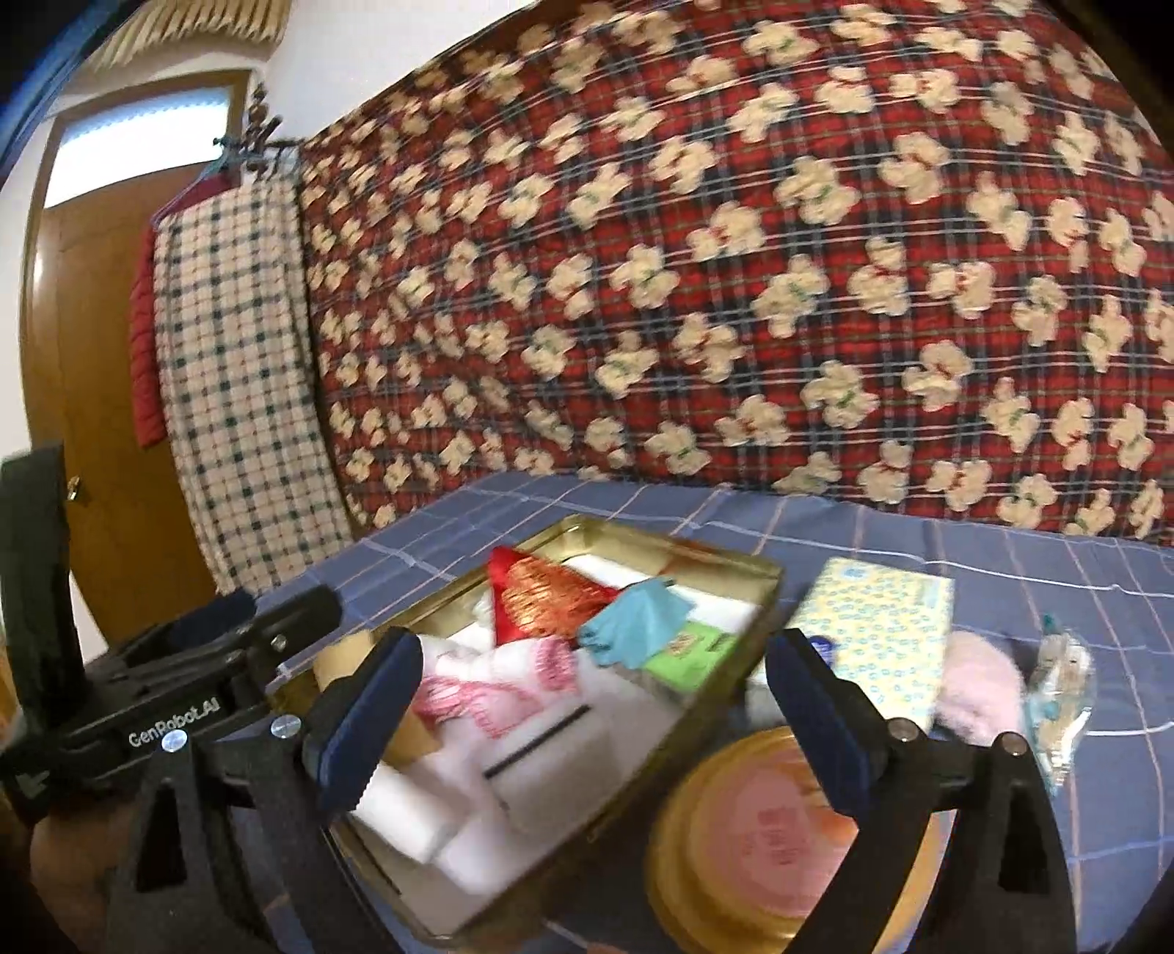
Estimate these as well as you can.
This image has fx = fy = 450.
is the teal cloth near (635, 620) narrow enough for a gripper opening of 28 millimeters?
no
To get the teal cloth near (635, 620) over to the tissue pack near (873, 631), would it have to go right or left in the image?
right
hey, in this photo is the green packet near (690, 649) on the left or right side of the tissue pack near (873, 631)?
left
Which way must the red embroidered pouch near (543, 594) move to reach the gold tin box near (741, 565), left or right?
right
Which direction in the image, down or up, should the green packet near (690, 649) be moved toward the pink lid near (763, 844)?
down
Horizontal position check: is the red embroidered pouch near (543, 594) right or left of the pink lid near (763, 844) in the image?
left
